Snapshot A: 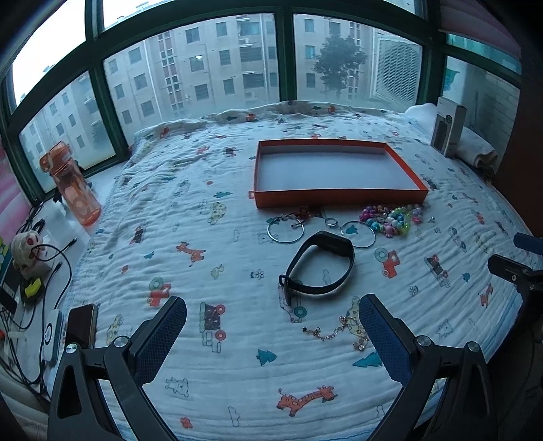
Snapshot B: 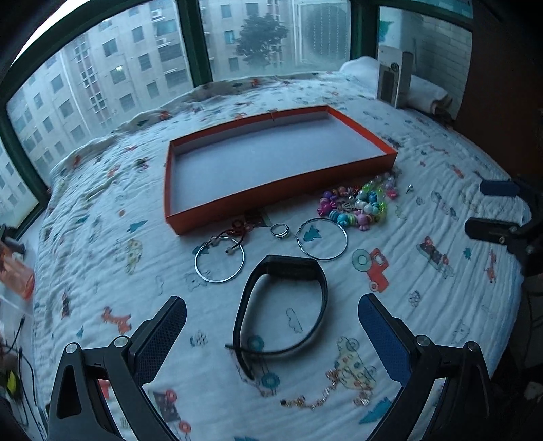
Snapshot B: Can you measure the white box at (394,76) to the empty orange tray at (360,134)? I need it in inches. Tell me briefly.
Just about 11.8 inches.
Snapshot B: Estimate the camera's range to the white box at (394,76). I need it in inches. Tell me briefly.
13.6 inches or so.
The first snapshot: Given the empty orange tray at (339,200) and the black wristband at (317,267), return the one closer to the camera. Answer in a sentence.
The black wristband is nearer.
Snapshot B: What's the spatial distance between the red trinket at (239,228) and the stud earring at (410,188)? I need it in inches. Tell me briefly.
Straight line: 8.8 inches.
